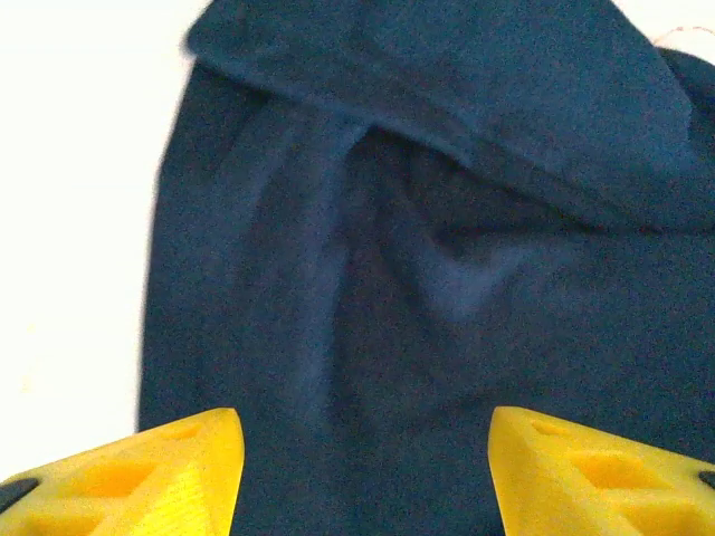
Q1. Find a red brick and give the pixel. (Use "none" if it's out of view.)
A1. none

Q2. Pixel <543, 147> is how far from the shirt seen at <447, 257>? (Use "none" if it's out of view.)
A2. about 0.058 meters

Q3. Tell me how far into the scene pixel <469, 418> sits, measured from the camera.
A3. about 0.182 meters

